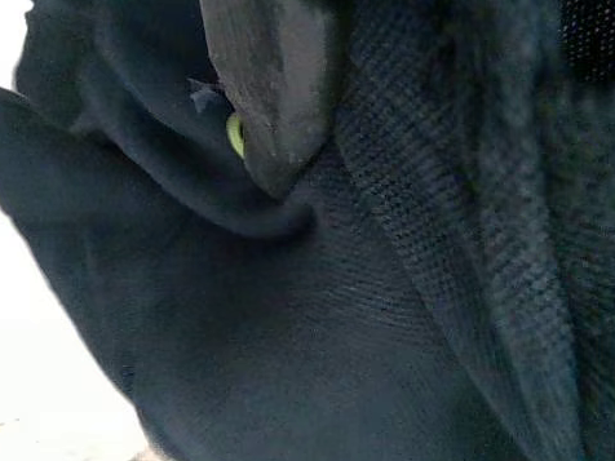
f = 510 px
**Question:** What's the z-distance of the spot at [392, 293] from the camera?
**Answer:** I'd estimate 7.3 cm.

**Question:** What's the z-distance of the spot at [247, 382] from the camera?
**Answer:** I'd estimate 10.0 cm.

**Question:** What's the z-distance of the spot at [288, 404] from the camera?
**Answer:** I'd estimate 9.8 cm.

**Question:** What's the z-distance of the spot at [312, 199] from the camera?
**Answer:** I'd estimate 7.7 cm.

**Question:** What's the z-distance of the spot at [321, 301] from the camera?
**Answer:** I'd estimate 8.4 cm.

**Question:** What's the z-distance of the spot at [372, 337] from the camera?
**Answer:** I'd estimate 8.4 cm.

